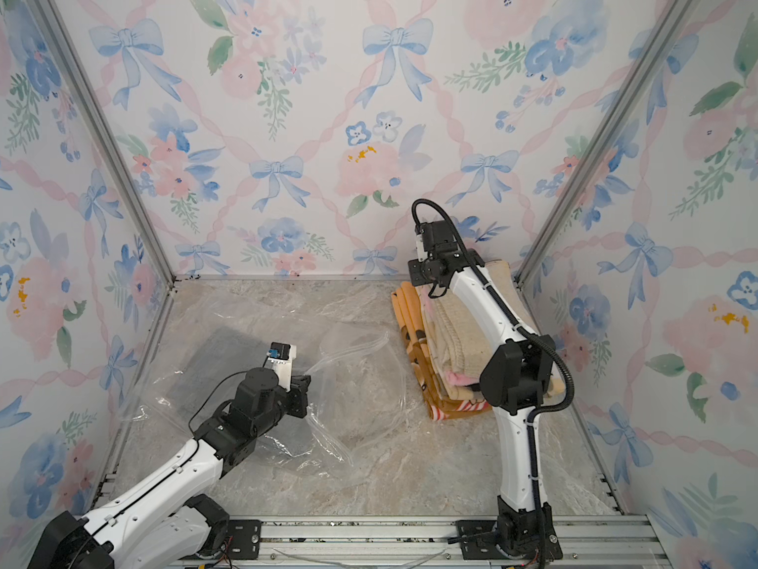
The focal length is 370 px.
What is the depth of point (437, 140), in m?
0.932
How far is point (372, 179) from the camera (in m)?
1.006
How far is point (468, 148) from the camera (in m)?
0.941
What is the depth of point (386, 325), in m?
1.115
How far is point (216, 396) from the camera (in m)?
0.687
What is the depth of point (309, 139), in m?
0.932
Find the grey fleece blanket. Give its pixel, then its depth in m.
(212, 356), 0.989 m
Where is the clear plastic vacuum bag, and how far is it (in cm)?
(359, 382), 99.5 cm
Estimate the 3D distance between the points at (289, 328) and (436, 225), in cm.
52.6
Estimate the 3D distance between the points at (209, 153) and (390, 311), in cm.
67.4
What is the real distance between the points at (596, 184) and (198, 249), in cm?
113.8
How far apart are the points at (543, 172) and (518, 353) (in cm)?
66.7
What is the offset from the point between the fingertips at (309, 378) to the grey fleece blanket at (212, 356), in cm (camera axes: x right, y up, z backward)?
-26.7, 2.8, -17.7
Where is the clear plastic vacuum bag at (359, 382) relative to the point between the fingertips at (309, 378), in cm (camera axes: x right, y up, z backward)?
12.7, -4.0, -18.2
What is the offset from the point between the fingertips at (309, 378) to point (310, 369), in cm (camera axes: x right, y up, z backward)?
0.3, 2.2, 1.7
